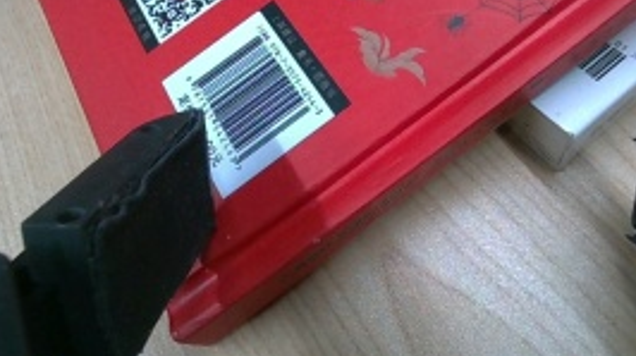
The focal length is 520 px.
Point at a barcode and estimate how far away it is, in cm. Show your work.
Location: (254, 101)
Edge pixels: (219, 120), (283, 74)
Size in the image = √((283 − 219)² + (120 − 74)²) = 79 px
Actual size ≈ 1.4 cm
Distance from the camera = focal length × actual size ÷ size in the image = 520 × 1.4 ÷ 79 = 9.2 cm
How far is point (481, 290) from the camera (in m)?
0.11
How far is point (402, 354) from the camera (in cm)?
10.3
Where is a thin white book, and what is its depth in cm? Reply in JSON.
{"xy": [553, 123], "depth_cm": 10.7}
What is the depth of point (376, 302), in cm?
10.8
